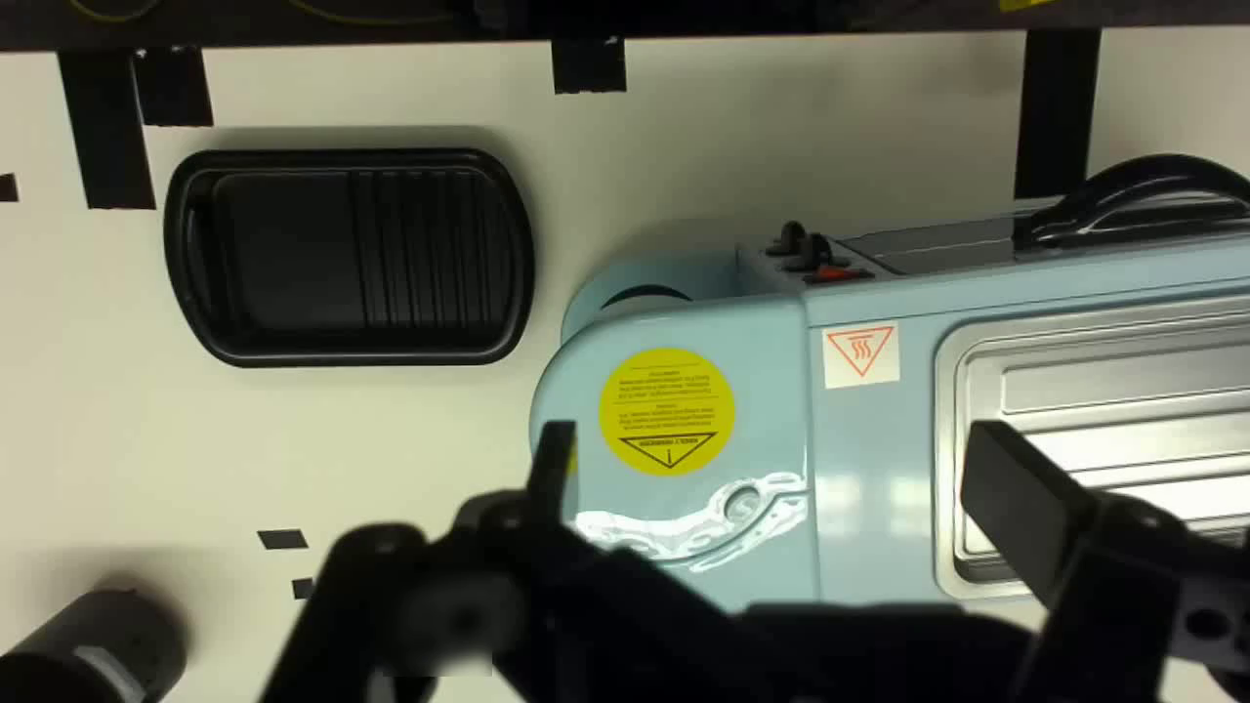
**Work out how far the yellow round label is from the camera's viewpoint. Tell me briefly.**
Close to 344 mm.

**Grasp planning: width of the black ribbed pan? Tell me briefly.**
157 mm

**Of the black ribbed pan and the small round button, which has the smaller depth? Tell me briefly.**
That's the small round button.

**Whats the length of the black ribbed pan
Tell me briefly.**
Best guess, 265 mm.

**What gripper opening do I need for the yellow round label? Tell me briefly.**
Around 65 mm, I'd say.

